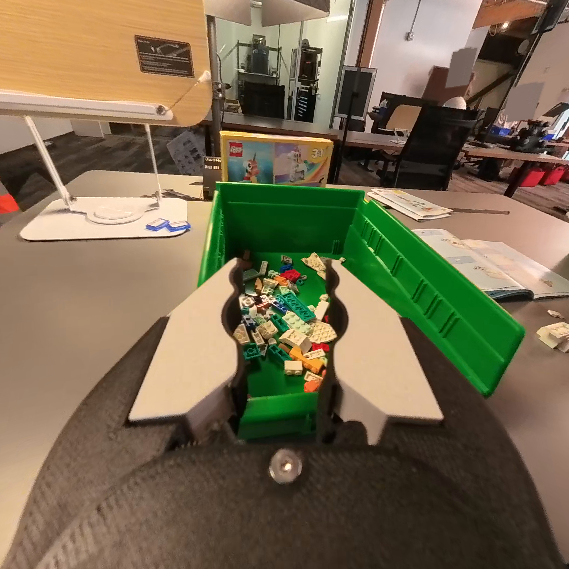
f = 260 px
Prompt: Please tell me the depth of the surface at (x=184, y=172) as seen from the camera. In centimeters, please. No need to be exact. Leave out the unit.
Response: 235

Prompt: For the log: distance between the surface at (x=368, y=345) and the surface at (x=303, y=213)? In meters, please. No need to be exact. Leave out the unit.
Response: 0.33

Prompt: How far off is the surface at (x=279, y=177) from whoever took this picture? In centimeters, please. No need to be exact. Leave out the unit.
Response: 47

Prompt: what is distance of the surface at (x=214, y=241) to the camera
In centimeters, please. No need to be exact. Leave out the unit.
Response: 25

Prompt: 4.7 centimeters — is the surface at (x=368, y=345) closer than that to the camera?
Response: no

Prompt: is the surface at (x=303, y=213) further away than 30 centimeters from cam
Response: yes

